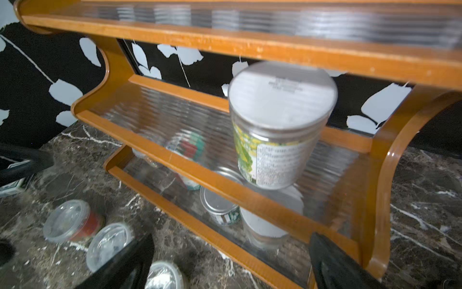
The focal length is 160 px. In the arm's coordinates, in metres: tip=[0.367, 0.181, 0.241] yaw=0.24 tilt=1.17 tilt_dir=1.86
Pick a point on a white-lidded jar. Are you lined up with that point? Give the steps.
White-lidded jar: at (283, 96)
Going straight down, the gripper lands at: (245, 275)
Gap right in the picture ≈ 0.045 m
Gap up in the picture ≈ 0.086 m
Picture right, in the arm's axes = (cos(yaw), sin(yaw)) = (cos(0.24), sin(0.24)) = (0.971, 0.238)
Picture up, in the arm's axes = (-sin(yaw), cos(yaw)) = (-0.238, 0.971)
Move = gap right × picture right + gap up × picture up = 0.045 × (0.971, 0.238) + 0.086 × (-0.238, 0.971) = (0.023, 0.094) m
Goal = tip + move = (0.367, 0.181) + (0.023, 0.094) = (0.390, 0.275) m
Distance to move = √(0.023² + 0.094²) = 0.097 m
Lined up (within 0.02 m)? 0.097 ≥ 0.02, so no
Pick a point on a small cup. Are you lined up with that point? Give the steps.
Small cup: at (73, 224)
Going straight down, the gripper lands at: (245, 275)
Gap right in the picture ≈ -0.304 m
Gap up in the picture ≈ 0.066 m
Picture right, in the arm's axes = (cos(yaw), sin(yaw)) = (cos(0.24), sin(0.24)) = (0.971, 0.238)
Picture up, in the arm's axes = (-sin(yaw), cos(yaw)) = (-0.238, 0.971)
Move = gap right × picture right + gap up × picture up = -0.304 × (0.971, 0.238) + 0.066 × (-0.238, 0.971) = (-0.311, -0.008) m
Goal = tip + move = (0.367, 0.181) + (-0.311, -0.008) = (0.056, 0.173) m
Distance to move = √((-0.311)² + (-0.008)²) = 0.311 m
Lined up (within 0.02 m)? 0.311 ≥ 0.02, so no
